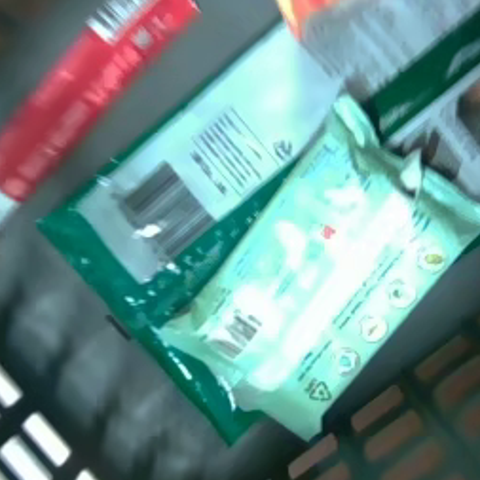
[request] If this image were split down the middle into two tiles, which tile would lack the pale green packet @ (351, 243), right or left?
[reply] Left.
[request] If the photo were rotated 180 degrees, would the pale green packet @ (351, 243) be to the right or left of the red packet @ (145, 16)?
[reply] Left.
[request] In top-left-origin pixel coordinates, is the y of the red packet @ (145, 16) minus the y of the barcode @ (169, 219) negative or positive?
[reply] Negative.
